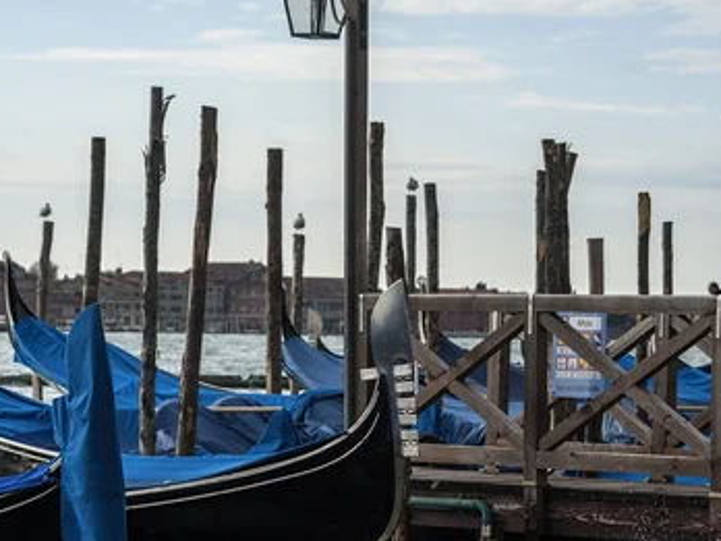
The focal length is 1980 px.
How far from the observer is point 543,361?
8.99m

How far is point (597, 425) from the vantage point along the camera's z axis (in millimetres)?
10241

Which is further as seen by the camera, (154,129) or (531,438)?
(154,129)

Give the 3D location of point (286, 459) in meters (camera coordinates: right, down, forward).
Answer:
(-0.33, 0.83, 8.80)

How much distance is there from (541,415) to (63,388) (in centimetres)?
882

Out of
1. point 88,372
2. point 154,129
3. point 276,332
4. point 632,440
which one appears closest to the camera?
point 88,372

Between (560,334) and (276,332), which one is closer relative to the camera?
(560,334)

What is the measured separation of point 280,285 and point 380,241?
7.45 ft

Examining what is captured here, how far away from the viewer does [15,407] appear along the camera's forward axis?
14.2 metres

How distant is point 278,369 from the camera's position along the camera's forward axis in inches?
686

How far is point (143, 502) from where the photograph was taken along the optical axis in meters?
8.99

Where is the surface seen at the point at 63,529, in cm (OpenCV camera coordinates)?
(-129, 112, 865)

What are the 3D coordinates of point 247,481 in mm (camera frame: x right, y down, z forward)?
(-501, 939, 8842)

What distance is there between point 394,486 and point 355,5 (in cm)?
218

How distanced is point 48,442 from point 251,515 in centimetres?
469

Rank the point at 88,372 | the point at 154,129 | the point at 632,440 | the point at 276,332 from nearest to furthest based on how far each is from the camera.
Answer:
the point at 88,372
the point at 632,440
the point at 154,129
the point at 276,332

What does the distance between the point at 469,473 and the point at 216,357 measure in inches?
2198

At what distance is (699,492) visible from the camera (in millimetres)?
8564

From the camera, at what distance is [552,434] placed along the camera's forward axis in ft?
29.1

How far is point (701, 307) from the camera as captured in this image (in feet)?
27.7

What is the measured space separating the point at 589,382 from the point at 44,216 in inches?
589

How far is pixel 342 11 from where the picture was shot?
354 inches

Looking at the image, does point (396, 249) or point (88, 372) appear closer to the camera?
point (88, 372)
